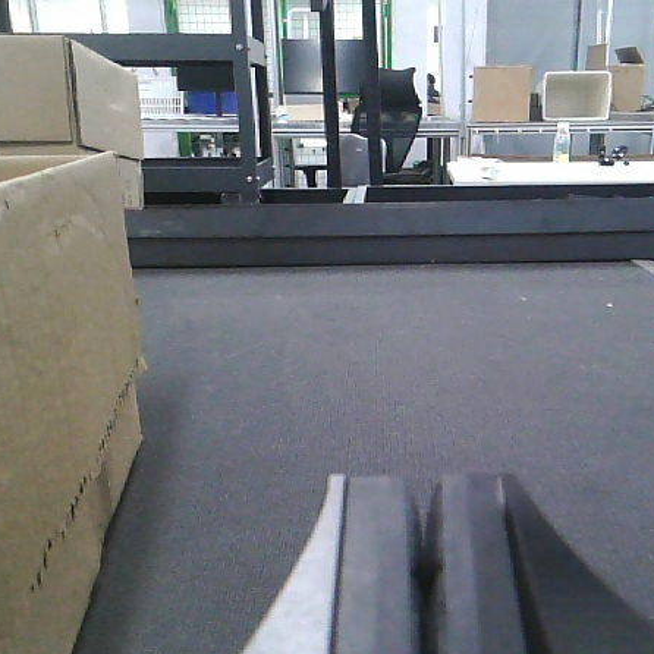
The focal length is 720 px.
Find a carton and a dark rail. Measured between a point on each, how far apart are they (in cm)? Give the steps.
Carton: pixel (34, 398), depth ≈ 28.1 cm
Dark rail: pixel (503, 226), depth ≈ 96.8 cm
Offset in the image plane ≈ 31.3 cm
Depth offset = 96.8 - 28.1 = 68.7 cm
Distance = √(offset in the image plane² + depth offset²) = √(31.3² + 68.7²) = 75.5 cm
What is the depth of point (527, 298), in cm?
83.1
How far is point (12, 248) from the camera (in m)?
0.267
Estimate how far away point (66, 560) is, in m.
0.314
